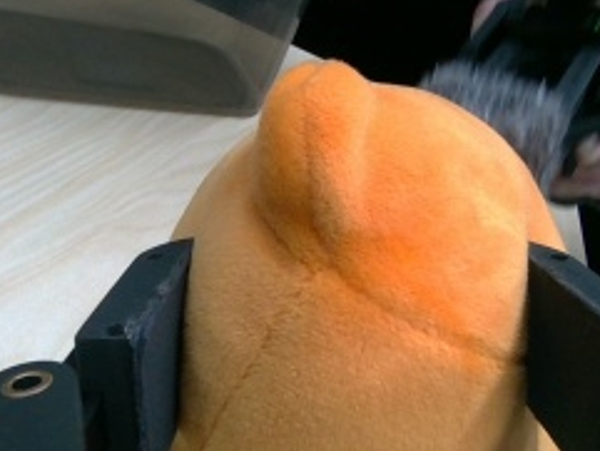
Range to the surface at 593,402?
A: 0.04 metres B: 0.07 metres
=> B: 0.07 metres
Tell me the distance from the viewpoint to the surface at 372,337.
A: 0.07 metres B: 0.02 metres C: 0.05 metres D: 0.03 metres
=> A: 0.07 metres
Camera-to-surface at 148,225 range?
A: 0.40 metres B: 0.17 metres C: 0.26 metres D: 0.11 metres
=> C: 0.26 metres
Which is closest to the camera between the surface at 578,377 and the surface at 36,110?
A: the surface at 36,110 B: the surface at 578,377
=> B: the surface at 578,377
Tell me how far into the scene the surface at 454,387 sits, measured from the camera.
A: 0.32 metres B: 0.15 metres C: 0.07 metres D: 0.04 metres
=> C: 0.07 metres
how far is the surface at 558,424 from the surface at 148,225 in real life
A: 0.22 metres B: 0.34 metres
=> A: 0.22 metres
